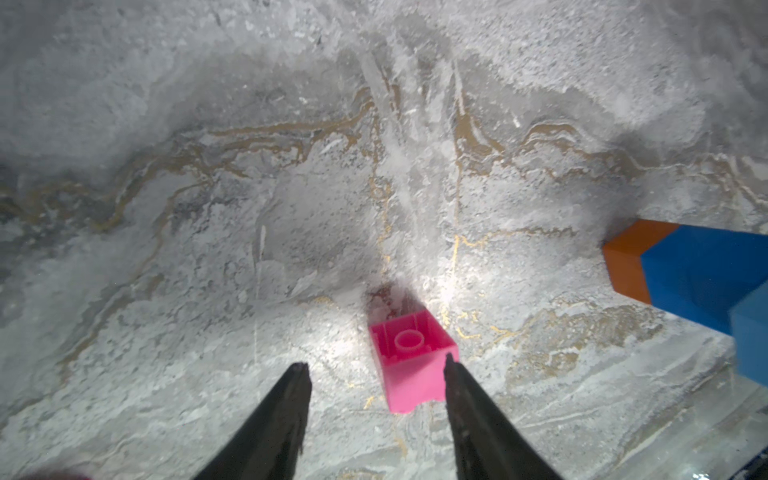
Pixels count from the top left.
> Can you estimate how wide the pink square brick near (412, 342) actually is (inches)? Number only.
1.3
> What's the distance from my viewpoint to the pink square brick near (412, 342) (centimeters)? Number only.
11.4
